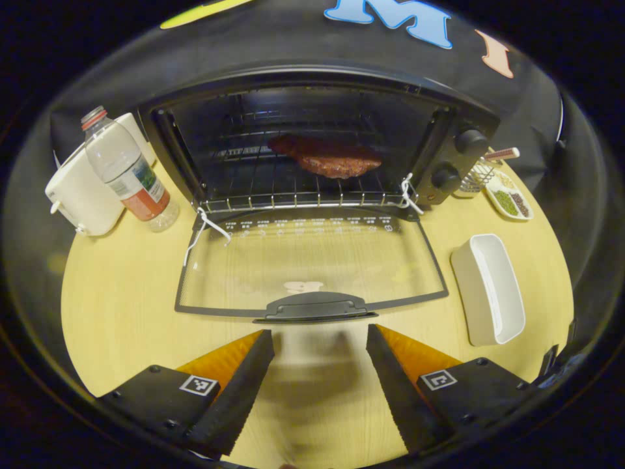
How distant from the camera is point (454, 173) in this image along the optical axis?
0.188 m

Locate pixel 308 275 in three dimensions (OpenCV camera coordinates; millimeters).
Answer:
(-4, 49, 217)

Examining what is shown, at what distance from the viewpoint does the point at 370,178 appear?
231 mm

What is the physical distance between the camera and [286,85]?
0.121 meters

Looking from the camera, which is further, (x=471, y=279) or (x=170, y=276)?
(x=170, y=276)

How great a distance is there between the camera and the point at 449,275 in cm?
21.9

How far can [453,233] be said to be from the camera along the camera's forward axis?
0.253 metres

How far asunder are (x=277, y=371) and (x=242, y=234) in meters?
0.181

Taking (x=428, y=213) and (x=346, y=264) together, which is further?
(x=428, y=213)

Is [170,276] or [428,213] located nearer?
[170,276]

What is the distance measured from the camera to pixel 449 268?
224 millimetres

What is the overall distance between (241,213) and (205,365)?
185mm

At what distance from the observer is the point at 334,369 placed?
0.163 meters

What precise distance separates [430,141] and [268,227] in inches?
8.41

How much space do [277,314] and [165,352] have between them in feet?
0.525

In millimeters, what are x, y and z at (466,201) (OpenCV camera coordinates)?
(271, -68, 291)

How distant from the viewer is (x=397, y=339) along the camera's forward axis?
0.113 metres

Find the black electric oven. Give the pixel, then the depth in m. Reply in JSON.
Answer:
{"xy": [313, 141], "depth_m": 0.237}
